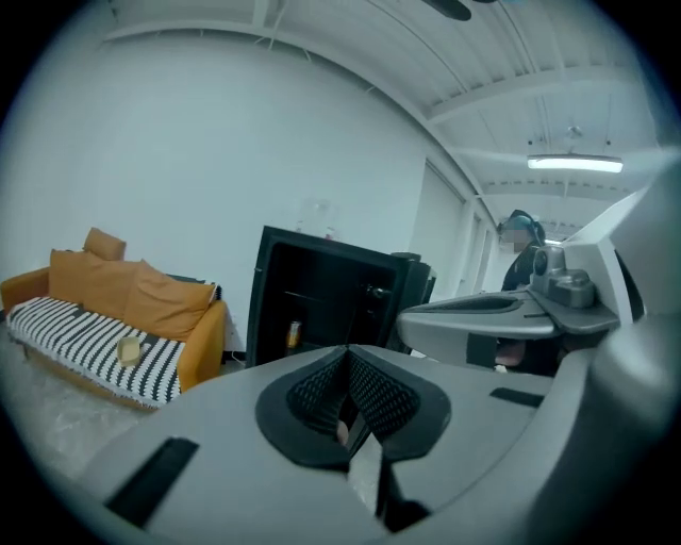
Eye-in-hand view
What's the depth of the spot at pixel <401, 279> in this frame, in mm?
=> 367 mm
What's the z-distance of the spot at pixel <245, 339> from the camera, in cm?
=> 108.8 cm
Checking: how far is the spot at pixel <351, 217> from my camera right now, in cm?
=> 129.2 cm
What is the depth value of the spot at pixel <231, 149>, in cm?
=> 78.3 cm
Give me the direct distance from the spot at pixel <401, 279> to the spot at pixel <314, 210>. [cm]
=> 80.4 cm
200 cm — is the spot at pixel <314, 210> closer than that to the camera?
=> yes
